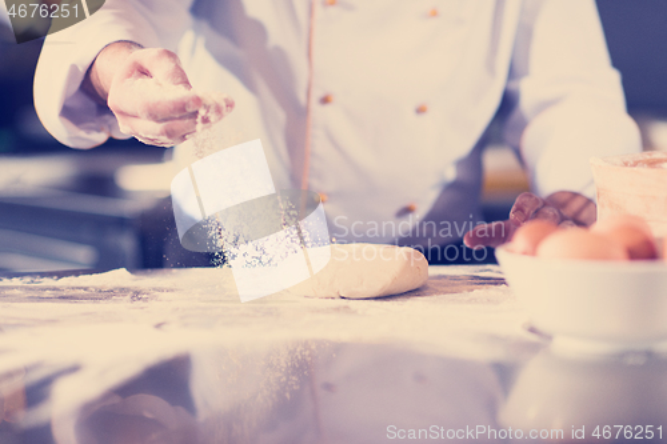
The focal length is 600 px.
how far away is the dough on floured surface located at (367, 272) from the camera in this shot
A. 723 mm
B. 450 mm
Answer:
A
